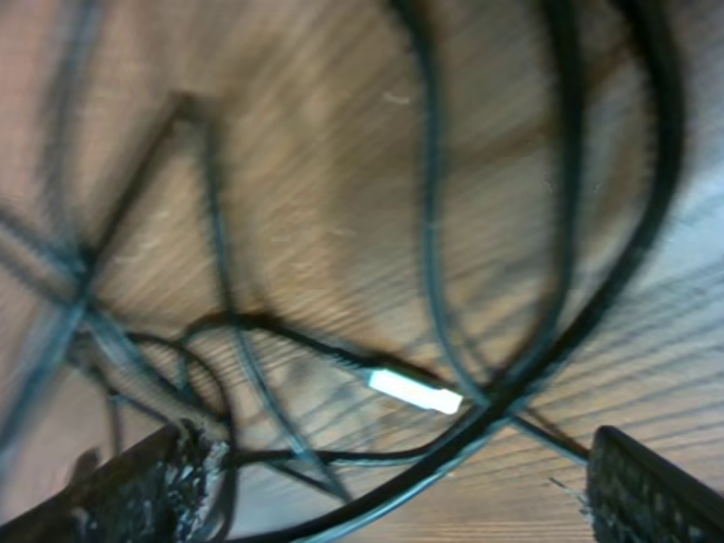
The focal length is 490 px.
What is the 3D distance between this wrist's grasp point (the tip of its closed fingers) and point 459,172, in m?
0.059

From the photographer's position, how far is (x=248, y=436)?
0.255 metres

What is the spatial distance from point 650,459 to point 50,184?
0.622 feet

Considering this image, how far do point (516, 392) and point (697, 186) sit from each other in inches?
3.29

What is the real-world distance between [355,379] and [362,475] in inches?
3.15

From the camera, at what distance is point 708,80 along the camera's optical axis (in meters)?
0.077

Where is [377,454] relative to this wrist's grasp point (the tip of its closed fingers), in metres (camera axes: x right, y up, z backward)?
(-0.001, -0.046, -0.119)

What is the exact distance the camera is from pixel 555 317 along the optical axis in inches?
4.85

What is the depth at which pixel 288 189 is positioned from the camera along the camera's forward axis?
0.431 feet

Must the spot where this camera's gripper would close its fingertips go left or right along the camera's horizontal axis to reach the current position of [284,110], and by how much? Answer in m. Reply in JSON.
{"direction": "left", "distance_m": 0.026}

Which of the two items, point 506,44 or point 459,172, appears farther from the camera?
point 459,172

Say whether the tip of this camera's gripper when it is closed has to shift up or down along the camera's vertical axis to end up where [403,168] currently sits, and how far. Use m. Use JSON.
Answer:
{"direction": "up", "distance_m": 0.058}

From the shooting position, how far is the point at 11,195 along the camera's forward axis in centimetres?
18.7

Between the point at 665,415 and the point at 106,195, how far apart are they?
183 millimetres

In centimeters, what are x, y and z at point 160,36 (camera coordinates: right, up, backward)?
(-4.6, 5.4, -11.6)

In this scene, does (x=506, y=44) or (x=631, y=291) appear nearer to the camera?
(x=506, y=44)

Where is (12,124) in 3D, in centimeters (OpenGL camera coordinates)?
(-10.7, 4.5, -15.9)

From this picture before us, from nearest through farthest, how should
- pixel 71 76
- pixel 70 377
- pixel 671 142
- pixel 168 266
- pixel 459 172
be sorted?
1. pixel 671 142
2. pixel 459 172
3. pixel 71 76
4. pixel 168 266
5. pixel 70 377

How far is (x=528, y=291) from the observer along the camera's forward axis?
0.398ft

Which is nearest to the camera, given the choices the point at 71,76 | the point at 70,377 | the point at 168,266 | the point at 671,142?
the point at 671,142

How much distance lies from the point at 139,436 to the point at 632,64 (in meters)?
0.336

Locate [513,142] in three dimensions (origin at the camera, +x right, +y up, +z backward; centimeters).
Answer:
(3.1, 2.6, -9.8)

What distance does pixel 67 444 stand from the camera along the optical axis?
1.334 ft

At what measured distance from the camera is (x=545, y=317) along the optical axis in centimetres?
12.5

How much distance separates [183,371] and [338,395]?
0.082m

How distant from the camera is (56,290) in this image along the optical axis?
0.741 ft

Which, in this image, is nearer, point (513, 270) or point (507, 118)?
point (507, 118)
